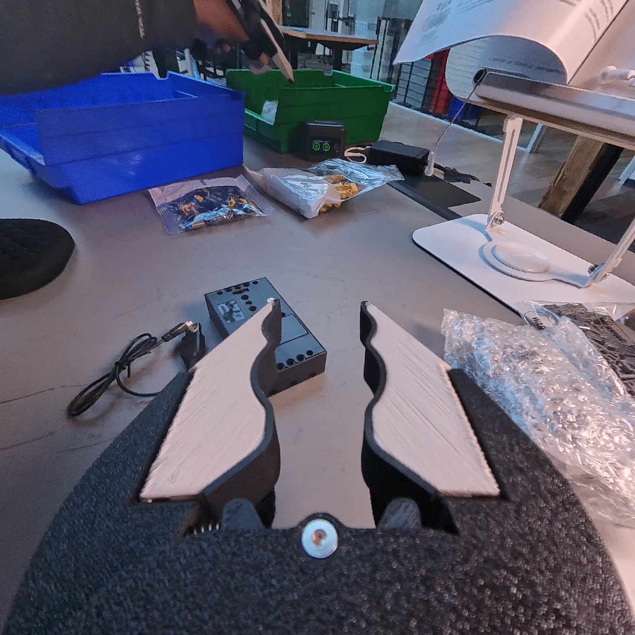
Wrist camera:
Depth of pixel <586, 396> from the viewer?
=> 7 in
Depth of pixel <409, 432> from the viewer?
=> 3 in
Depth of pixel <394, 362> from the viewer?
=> 4 in
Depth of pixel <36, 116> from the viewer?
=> 14 in
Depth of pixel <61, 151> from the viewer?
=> 15 in
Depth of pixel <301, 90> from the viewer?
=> 23 in
